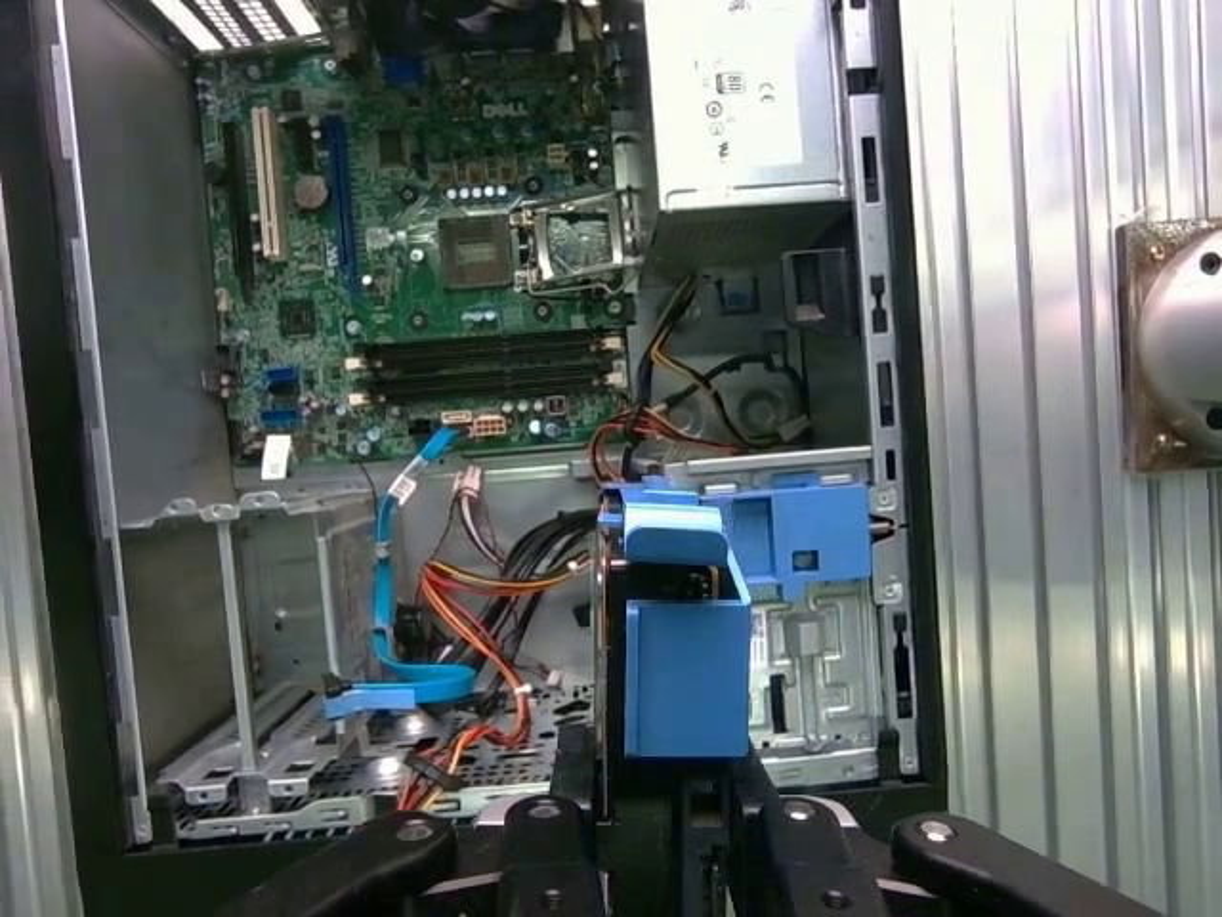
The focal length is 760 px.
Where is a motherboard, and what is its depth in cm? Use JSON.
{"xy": [375, 190], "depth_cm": 44.8}
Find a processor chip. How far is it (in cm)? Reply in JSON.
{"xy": [478, 258], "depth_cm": 44.9}
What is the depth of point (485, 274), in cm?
44.9
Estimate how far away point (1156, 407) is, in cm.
47.1
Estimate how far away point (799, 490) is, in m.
0.31
